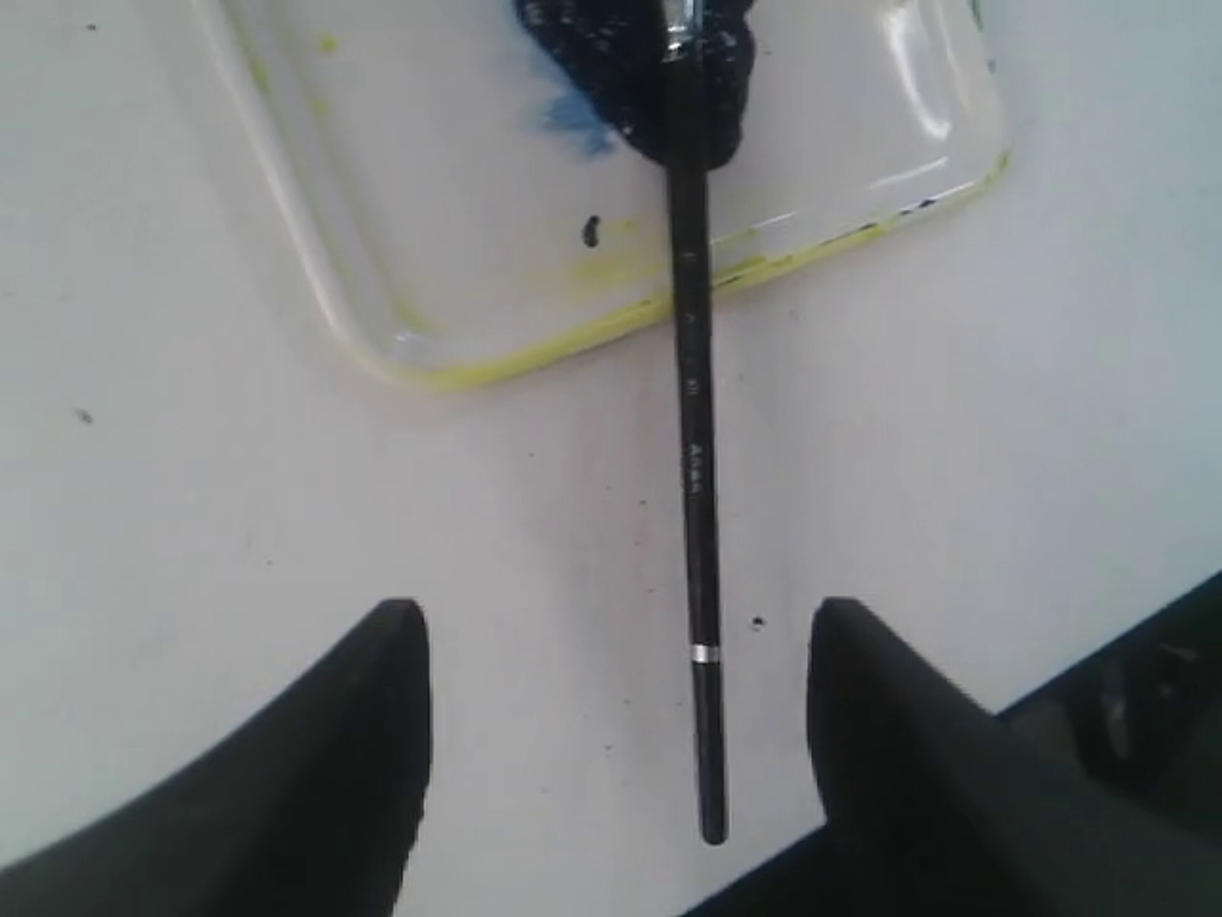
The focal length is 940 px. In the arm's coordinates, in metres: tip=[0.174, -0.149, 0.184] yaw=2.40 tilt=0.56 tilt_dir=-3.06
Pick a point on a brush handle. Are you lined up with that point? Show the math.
Brush handle: pixel (684, 71)
Spot straight below the gripper: (392, 545)
Error right in the image ≈ 0.084 m
Error up in the image ≈ 0.146 m
Image right, in the arm's axes = (cos(yaw), sin(yaw)) = (cos(2.40), sin(2.40)) = (-0.737, 0.675)
Image up, in the arm's axes = (-sin(yaw), cos(yaw)) = (-0.675, -0.737)
Move = error right * image right + error up * image up = 0.084 * (-0.737, 0.675) + 0.146 * (-0.675, -0.737) = (-0.160, -0.051) m
Goal = tip + move = (0.174, -0.149) + (-0.160, -0.051) = (0.014, -0.200) m
Length of the move = sqrt((-0.160)^2 + (-0.051)^2) = 0.168 m
Lined up (within 0.02 m)? 0.168 >= 0.02, so no
